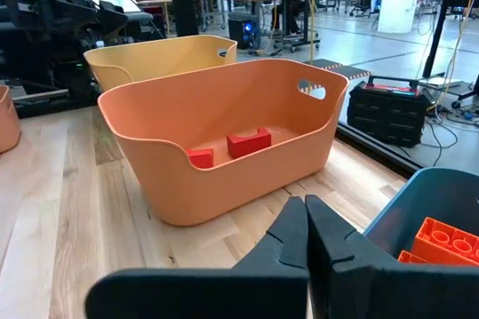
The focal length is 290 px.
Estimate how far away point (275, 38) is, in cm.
507.9
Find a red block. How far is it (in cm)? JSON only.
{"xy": [243, 145], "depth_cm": 41.8}
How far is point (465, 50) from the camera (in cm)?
398.4
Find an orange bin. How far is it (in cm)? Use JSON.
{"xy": [170, 117], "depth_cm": 40.8}
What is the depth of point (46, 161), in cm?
43.7
